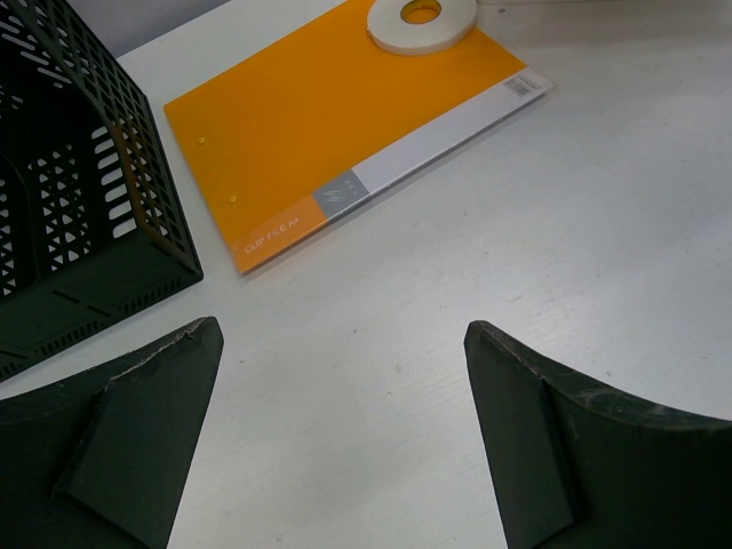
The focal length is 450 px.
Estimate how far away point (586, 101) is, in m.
0.389
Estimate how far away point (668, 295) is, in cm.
31.5
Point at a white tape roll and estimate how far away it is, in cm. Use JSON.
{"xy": [400, 37], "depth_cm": 44.4}
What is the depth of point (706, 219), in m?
0.330
